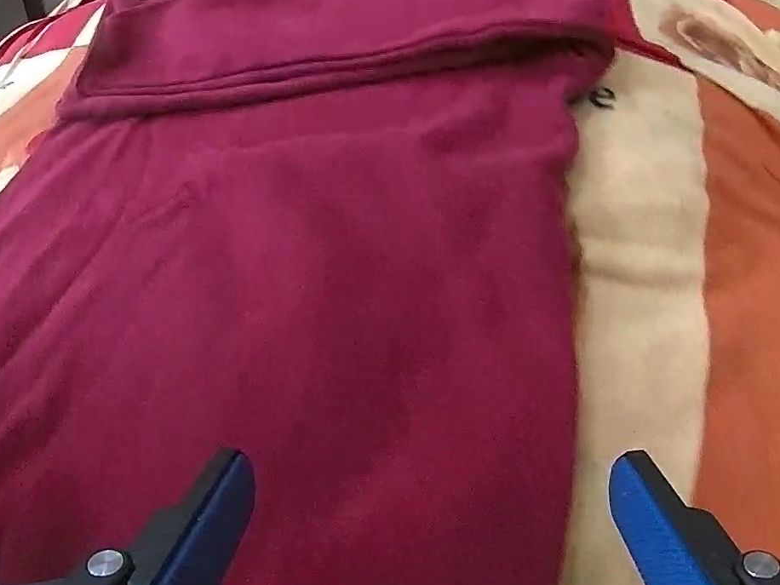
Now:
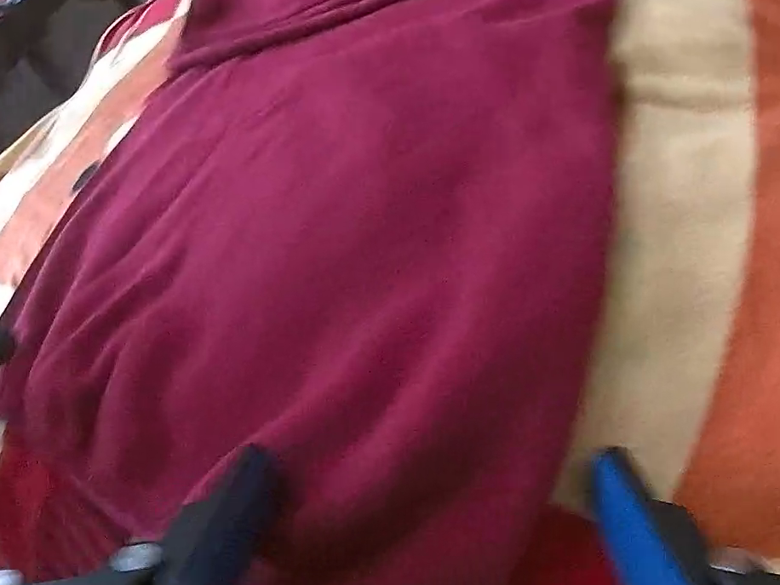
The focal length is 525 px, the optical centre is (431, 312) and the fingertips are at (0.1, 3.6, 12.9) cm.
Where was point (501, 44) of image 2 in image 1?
[450, 184]
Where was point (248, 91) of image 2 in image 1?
[147, 170]
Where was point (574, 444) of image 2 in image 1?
out of view
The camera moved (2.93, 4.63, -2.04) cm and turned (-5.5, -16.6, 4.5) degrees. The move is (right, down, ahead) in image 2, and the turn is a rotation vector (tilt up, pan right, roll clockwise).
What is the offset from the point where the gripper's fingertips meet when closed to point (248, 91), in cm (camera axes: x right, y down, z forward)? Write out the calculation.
In image 1: (147, 170)
Lens distortion: too large to triangulate
Estimated depth ≈ 29.2 cm
Right of the camera ≈ -11.4 cm
Down from the camera ≈ -13.8 cm
From the fingertips = (right, down, depth) - fingertips = (-11.4, -13.8, 29.2) - (0.1, 3.6, 12.9) = (-11.5, -17.4, 16.3) cm
Between the fingers? no
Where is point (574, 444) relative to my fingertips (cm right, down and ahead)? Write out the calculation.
In image 1: out of view, so can't triangulate
Estimated depth ≈ 12.6 cm
Right of the camera ≈ 3.6 cm
Down from the camera ≈ 3.3 cm
From the fingertips = (right, down, depth) - fingertips = (3.6, 3.3, 12.6) - (0.1, 3.6, 12.9) = (3.5, -0.3, -0.3) cm
Between the fingers? maybe
